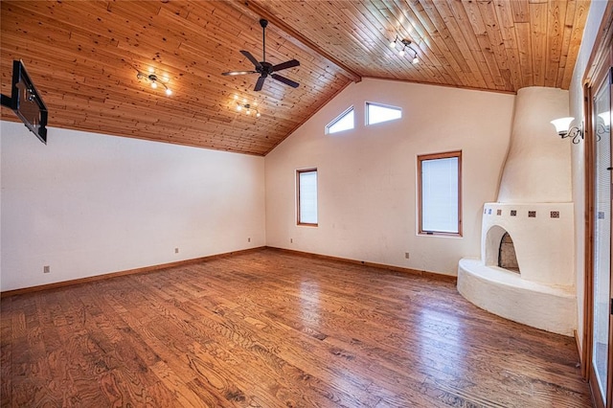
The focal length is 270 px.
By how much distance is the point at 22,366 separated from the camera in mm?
2400

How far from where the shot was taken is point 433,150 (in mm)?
4969

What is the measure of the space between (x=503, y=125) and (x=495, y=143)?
0.27 m

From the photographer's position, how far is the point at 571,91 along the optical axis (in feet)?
10.7

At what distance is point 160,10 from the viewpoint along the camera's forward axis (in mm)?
3318

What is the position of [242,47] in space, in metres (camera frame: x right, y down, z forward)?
(-1.00, -2.45, 4.26)

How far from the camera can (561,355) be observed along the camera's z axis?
243 cm

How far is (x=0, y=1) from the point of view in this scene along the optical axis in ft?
9.18

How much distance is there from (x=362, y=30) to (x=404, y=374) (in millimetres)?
3838

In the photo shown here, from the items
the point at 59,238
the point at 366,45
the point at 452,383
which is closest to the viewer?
the point at 452,383

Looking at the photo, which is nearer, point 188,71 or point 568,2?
point 568,2

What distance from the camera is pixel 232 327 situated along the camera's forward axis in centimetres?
310

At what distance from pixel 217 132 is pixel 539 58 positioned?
5.69 m

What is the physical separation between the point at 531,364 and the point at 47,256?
267 inches

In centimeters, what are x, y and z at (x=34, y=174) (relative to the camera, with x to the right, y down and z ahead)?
(-455, -49, 454)

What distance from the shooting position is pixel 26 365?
2.41 m

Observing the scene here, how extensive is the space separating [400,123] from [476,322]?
12.2 ft

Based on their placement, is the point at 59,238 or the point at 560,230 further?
the point at 59,238

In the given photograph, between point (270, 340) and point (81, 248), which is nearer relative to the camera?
point (270, 340)

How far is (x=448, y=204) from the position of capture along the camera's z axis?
16.1 feet

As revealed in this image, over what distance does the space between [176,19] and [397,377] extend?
4.64 metres

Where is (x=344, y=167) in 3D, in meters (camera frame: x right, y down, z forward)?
(0.87, -0.85, 6.29)

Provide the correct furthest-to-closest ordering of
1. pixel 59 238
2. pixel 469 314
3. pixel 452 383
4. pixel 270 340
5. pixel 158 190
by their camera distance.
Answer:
1. pixel 158 190
2. pixel 59 238
3. pixel 469 314
4. pixel 270 340
5. pixel 452 383
